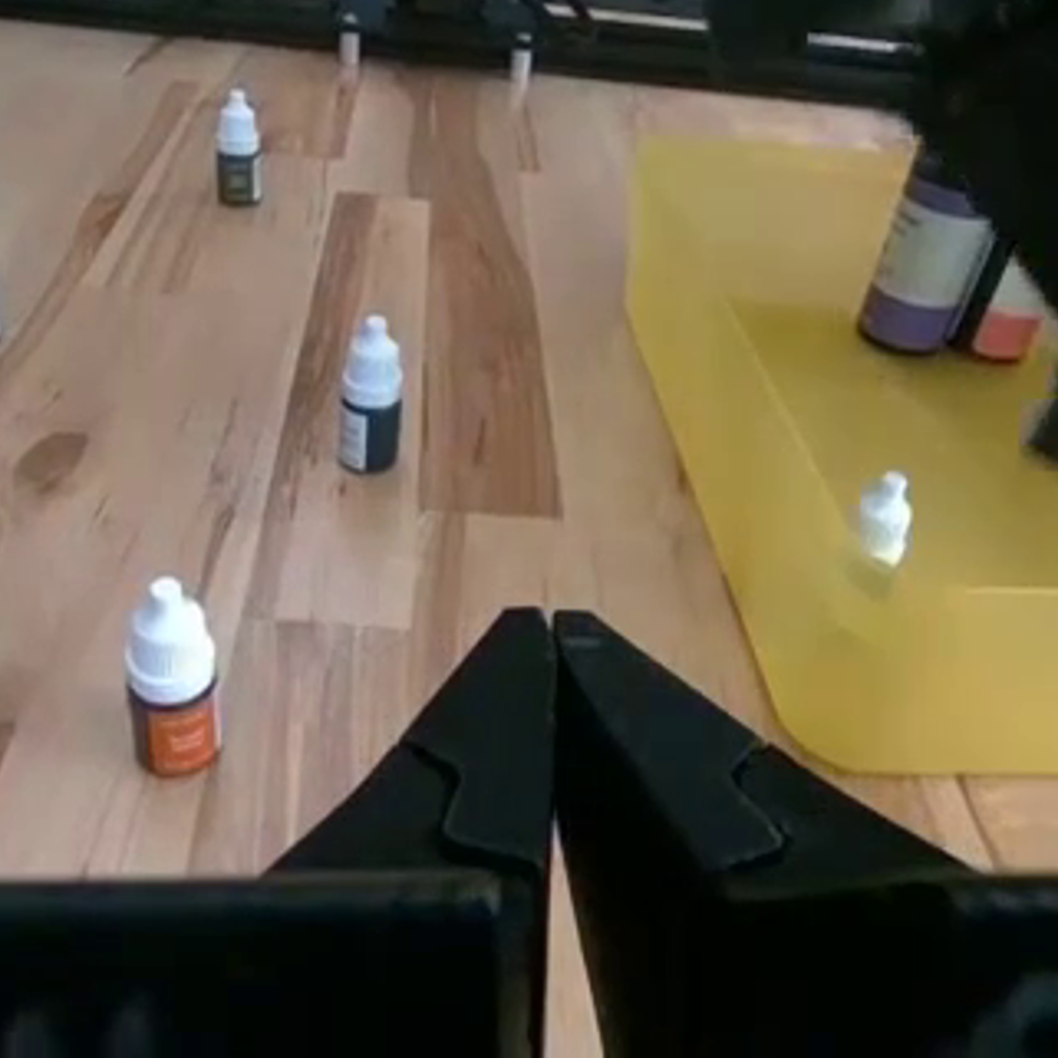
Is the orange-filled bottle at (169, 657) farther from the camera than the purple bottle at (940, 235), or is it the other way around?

The purple bottle.

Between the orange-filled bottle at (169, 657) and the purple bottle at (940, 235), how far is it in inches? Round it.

13 inches.

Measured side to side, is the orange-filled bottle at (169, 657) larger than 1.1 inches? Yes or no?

No.

